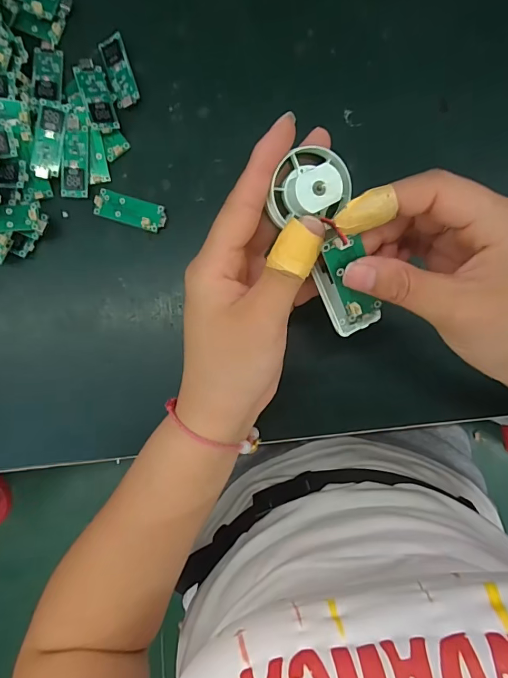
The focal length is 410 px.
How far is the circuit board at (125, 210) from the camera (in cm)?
29.1
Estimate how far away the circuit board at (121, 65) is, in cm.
29.0
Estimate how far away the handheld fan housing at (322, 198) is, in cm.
19.2
